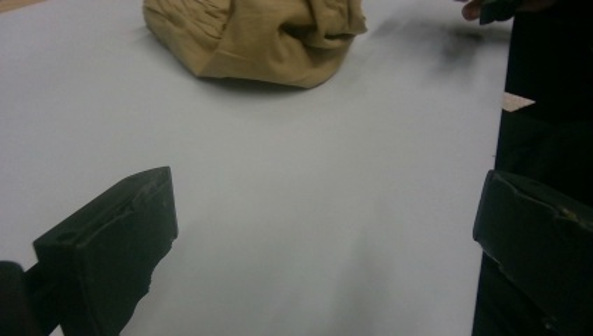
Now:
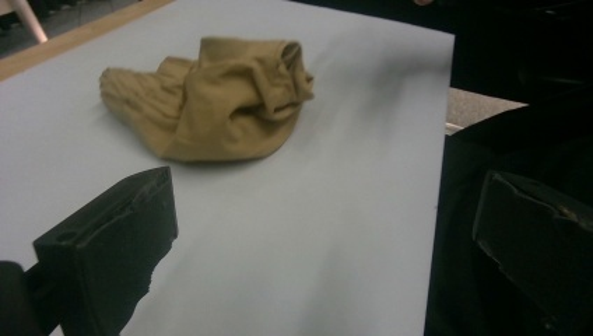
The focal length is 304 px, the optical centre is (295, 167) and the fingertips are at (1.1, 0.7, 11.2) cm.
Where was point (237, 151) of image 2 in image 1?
[281, 73]
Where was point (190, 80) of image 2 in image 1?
out of view
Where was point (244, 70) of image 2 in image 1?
out of view
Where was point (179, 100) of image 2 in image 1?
[223, 21]
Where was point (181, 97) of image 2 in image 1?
[225, 17]
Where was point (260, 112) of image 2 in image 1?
[309, 36]
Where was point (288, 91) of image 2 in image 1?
[342, 17]
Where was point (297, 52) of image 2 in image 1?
out of view
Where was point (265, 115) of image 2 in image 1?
[313, 40]
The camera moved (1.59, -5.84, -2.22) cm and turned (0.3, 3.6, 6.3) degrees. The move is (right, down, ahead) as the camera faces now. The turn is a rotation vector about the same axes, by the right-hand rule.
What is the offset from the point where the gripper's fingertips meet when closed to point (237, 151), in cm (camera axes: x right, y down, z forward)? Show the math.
Match in image 1: (281, 73)
Lens distortion: small
Corrected for the turn = (281, 73) rotated by (-0.3, -3.6, -6.3) degrees = (252, 77)
Disparity in y = 77 − 151 = -74 px
Pixels from centre = 77 − 167 = -90 px
Depth = (focal length × move down − pixels from centre × move ahead) ÷ disparity = (304 × (-5.84) − (-90) × (-2.22)) ÷ (-74) = (-1775.36 − 199.8) ÷ (-74) = -1975.16 ÷ (-74) = 26.7 cm
Right of the camera = (x − centre x) × depth ÷ focal length = (237 − 295) × 26.7 ÷ 304 = -5.1 cm
Down from the camera = (y − centre y) × depth ÷ focal length = (151 − 167) × 26.7 ÷ 304 = -1.4 cm
From the fingertips = (right, down, depth) − fingertips = (-5.1, -1.4, 26.7) − (1.1, 0.7, 11.2) = (-6.2, -2.1, 15.5) cm
If I closed now, would that point be between the fingertips? no
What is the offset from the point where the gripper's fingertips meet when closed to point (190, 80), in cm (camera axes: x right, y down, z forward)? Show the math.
Match in image 1: out of view, so can't triangulate
Depth by eye ≈ 25.4 cm
Right of the camera = (x − centre x) × depth ÷ focal length = (190 − 295) × 25.4 ÷ 304 = -8.8 cm
Down from the camera = (y − centre y) × depth ÷ focal length = (80 − 167) × 25.4 ÷ 304 = -7.3 cm
From the fingertips = (right, down, depth) − fingertips = (-8.8, -7.3, 25.4) − (1.1, 0.7, 11.2) = (-9.9, -8.0, 14.2) cm
If I closed now, would that point be between the fingertips? no
